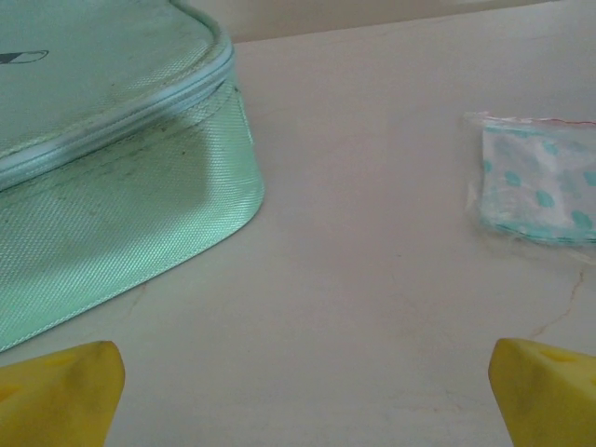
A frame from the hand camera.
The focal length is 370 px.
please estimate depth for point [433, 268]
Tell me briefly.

180 millimetres.

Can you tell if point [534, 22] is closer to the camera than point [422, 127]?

nope

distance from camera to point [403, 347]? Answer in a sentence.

Point [403, 347] sits about 157 millimetres away.

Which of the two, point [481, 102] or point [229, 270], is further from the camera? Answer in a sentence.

My answer is point [481, 102].

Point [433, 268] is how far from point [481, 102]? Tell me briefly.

Best guess: 151 millimetres.

